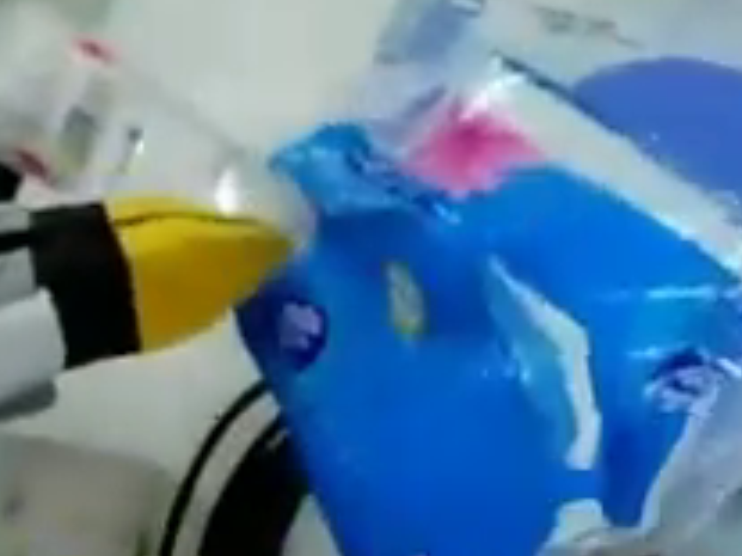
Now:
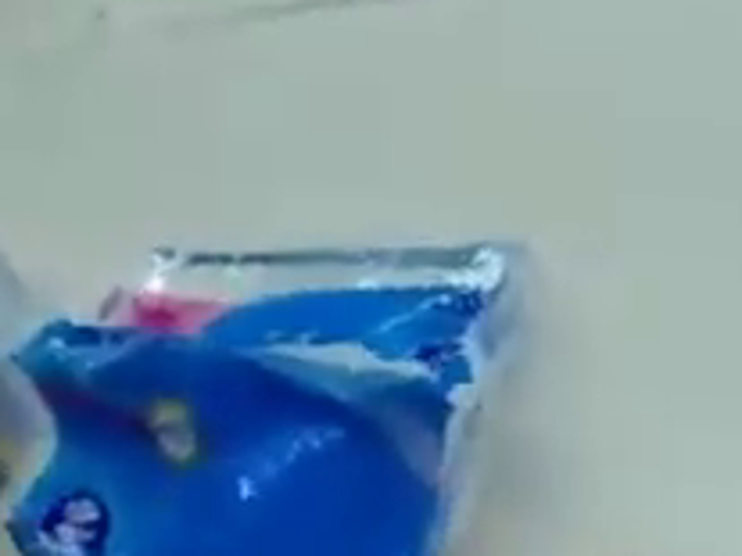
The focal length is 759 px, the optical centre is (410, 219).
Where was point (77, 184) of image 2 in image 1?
out of view
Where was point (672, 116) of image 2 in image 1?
out of view
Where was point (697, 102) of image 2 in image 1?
out of view
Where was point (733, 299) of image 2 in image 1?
out of view
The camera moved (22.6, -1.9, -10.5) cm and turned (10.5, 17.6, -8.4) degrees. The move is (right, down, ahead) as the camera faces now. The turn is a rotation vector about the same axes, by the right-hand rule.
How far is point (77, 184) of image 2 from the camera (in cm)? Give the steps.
In image 1: out of view, so can't triangulate
Depth by eye ≈ 30.1 cm
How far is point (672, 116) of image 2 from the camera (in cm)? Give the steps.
In image 1: out of view, so can't triangulate
Depth by eye ≈ 20.4 cm
